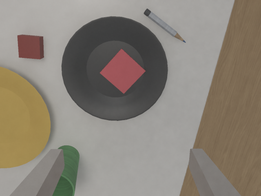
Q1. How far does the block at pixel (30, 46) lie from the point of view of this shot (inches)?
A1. That's 14.9 in.

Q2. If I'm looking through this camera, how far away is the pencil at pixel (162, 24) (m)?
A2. Somewhere near 0.381 m.

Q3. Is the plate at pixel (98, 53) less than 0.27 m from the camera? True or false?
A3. false

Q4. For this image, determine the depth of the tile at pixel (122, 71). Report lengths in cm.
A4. Looks like 40.6 cm.

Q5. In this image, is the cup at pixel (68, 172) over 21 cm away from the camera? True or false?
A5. true

